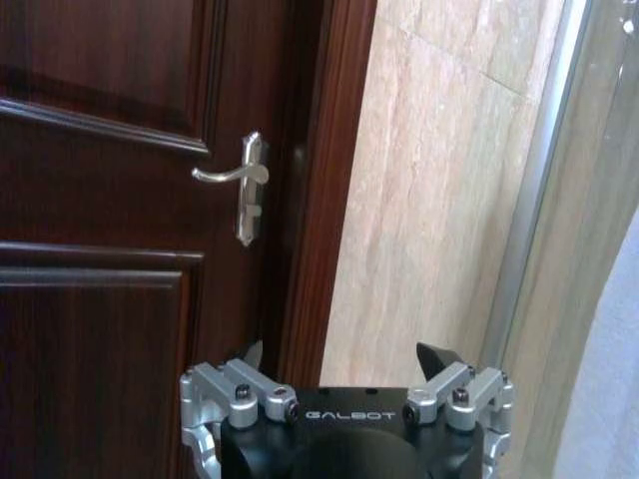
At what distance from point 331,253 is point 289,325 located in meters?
0.117

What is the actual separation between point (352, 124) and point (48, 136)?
424mm

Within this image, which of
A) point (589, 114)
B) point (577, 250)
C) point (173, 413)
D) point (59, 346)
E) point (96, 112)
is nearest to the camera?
point (96, 112)

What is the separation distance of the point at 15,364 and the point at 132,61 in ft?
1.221

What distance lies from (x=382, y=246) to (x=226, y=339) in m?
0.322

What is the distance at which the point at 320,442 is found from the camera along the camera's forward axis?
0.114 meters

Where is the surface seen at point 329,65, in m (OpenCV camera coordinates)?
(0.007, -0.200, 0.484)

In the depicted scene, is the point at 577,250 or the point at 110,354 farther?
the point at 577,250

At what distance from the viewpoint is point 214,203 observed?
54.9 centimetres

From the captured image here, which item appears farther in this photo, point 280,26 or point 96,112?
point 280,26

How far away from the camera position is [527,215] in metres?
0.766

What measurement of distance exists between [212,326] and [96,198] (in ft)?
0.792

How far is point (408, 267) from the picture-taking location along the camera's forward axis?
25.51 inches

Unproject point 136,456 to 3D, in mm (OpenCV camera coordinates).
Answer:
(-342, 290, 581)

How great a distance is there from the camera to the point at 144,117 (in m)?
0.480

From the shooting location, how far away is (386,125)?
560mm

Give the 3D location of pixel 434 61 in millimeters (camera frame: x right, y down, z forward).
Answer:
(197, -246, 583)

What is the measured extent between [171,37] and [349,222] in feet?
1.136

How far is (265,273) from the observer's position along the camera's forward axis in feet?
2.006

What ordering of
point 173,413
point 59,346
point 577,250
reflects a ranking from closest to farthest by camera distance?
point 59,346
point 173,413
point 577,250

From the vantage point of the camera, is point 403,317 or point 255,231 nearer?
point 255,231

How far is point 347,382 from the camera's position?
636 mm

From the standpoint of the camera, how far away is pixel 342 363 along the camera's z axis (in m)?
0.619
